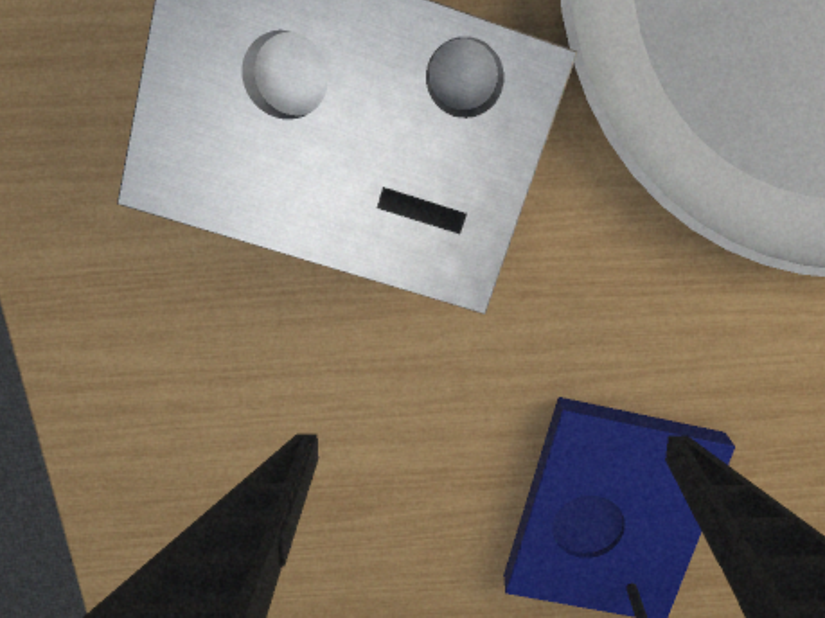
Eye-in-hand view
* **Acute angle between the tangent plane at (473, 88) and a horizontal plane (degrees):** 0
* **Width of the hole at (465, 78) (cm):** 2.0
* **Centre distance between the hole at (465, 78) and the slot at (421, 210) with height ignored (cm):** 3.7
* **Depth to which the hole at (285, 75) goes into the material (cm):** 1.3
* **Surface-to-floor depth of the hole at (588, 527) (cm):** 0.3
